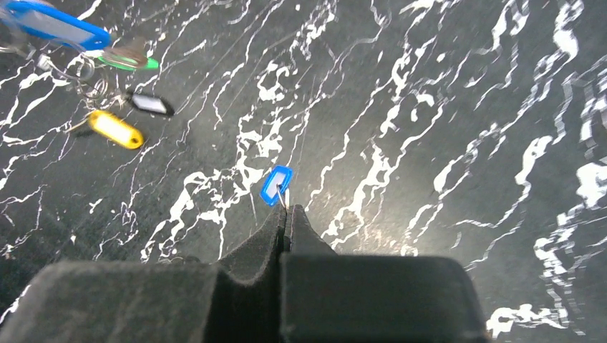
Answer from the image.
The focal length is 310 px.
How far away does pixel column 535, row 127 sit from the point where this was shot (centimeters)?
approx. 28.3 centimeters
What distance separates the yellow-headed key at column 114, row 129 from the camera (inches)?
approx. 11.3 inches
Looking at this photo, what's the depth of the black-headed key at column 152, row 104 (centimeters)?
approx. 30.3 centimeters
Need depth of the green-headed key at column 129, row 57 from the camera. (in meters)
approx. 0.320 meters
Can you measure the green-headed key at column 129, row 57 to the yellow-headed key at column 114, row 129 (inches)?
approx. 3.4 inches
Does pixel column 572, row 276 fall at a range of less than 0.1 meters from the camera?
no
